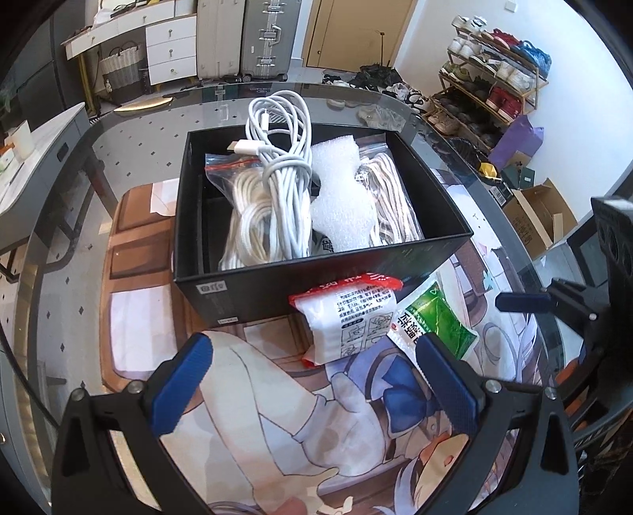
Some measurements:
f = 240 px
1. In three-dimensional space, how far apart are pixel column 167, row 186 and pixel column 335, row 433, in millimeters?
Somewhere around 258 mm.
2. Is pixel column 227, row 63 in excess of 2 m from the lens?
No
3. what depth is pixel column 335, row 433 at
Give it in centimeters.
Maybe 13.0 cm.
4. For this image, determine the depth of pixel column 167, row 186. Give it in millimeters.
Maybe 203 mm.
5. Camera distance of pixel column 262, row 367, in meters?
Its depth is about 0.145 m.
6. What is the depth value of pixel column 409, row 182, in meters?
Roughly 0.184 m from the viewpoint.
